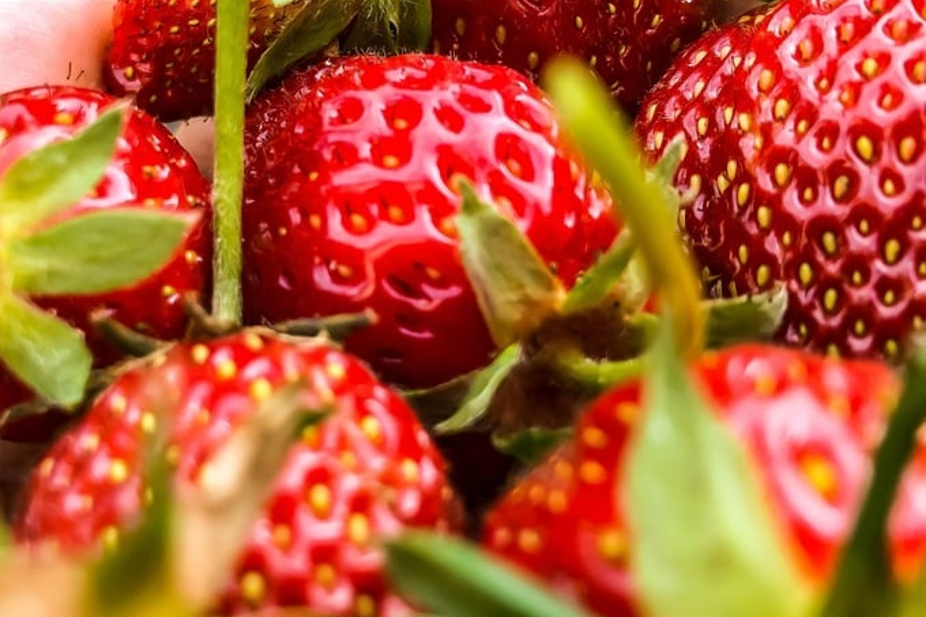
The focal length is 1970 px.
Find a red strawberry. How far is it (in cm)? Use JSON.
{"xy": [309, 486], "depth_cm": 11.9}
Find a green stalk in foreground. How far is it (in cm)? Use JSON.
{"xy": [232, 91], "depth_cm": 14.3}
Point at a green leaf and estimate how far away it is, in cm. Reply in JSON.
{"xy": [727, 537], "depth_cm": 9.6}
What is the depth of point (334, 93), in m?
0.15
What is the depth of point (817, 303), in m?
0.15
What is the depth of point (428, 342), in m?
0.14
